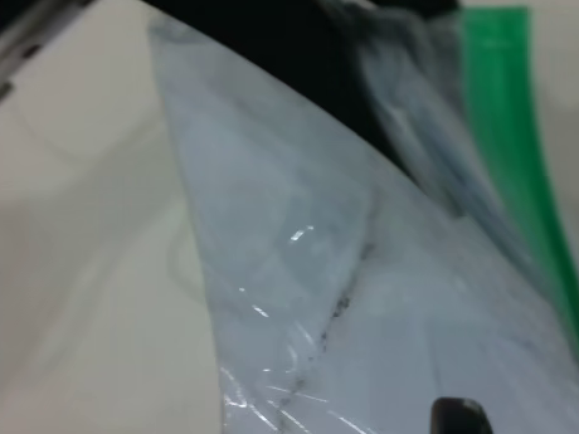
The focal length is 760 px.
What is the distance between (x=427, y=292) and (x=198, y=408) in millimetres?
116

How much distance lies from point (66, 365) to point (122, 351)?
0.035m

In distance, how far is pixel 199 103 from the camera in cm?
41.2

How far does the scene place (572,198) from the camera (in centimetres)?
30.0

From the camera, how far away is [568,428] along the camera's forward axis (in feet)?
0.880

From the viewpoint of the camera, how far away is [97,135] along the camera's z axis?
44.5cm

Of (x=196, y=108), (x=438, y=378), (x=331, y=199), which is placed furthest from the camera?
(x=196, y=108)

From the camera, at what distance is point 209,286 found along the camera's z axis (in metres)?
0.366

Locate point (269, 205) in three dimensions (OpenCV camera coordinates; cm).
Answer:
(-0.9, -0.5, 36.5)

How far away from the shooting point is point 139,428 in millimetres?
354

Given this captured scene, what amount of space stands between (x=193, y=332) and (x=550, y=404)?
0.165 metres

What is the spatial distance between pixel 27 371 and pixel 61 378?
0.079ft

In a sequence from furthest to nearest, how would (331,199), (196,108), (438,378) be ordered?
(196,108)
(331,199)
(438,378)

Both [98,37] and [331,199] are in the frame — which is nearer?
[331,199]

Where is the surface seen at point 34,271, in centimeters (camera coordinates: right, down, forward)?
(-13.9, 3.0, 42.7)

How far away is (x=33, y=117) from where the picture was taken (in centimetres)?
47.9

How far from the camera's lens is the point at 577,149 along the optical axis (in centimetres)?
30.7

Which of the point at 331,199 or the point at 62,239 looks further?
the point at 62,239

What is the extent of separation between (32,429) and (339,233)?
0.184 meters

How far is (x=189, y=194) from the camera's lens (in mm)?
393

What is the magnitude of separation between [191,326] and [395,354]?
0.343 feet

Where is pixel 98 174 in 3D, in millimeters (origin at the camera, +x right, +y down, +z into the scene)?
(-106, -24, 432)

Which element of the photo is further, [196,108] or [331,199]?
[196,108]
